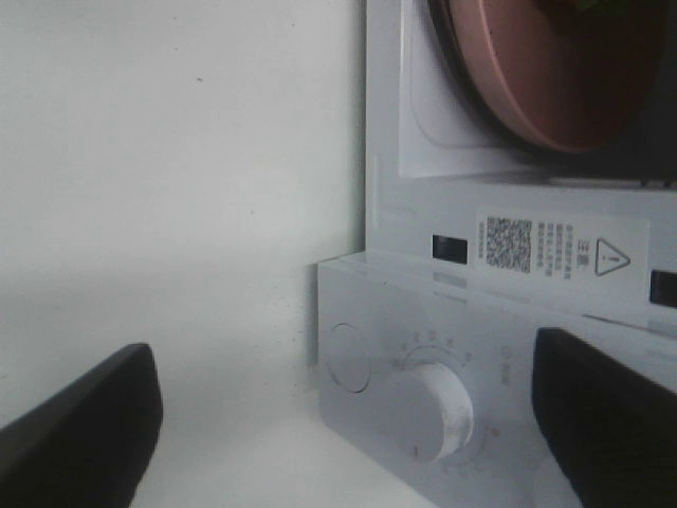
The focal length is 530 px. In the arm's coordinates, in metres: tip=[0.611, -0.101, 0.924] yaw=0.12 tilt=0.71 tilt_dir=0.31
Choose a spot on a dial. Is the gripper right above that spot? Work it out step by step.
Dial: pixel (428, 406)
Going straight down, the gripper lands at: (108, 241)
Offset right in the picture ≈ 0.077 m
Offset up in the picture ≈ -0.055 m
Picture right, in the arm's axes = (cos(yaw), sin(yaw)) = (cos(0.12), sin(0.12)) = (0.993, 0.120)
Picture up, in the arm's axes = (-sin(yaw), cos(yaw)) = (-0.120, 0.993)
Move = offset right × picture right + offset up × picture up = 0.077 × (0.993, 0.120) + (-0.055) × (-0.120, 0.993) = (0.083, -0.045) m
Target = tip + move = (0.611, -0.101) + (0.083, -0.045) = (0.694, -0.146) m
Length of the move = √(0.083² + (-0.045)²) = 0.094 m
Lined up (within 0.02 m)? 0.094 ≥ 0.02, so no
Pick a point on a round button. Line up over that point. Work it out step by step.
Round button: pixel (346, 355)
Going straight down, the gripper lands at: (108, 241)
Offset right in the picture ≈ 0.083 m
Offset up in the picture ≈ -0.056 m
Picture right, in the arm's axes = (cos(yaw), sin(yaw)) = (cos(0.12), sin(0.12)) = (0.993, 0.120)
Picture up, in the arm's axes = (-sin(yaw), cos(yaw)) = (-0.120, 0.993)
Move = offset right × picture right + offset up × picture up = 0.083 × (0.993, 0.120) + (-0.056) × (-0.120, 0.993) = (0.089, -0.046) m
Target = tip + move = (0.611, -0.101) + (0.089, -0.046) = (0.700, -0.147) m
Length of the move = √(0.089² + (-0.046)²) = 0.100 m
Lined up to begin with (within 0.02 m)? 0.100 ≥ 0.02, so no
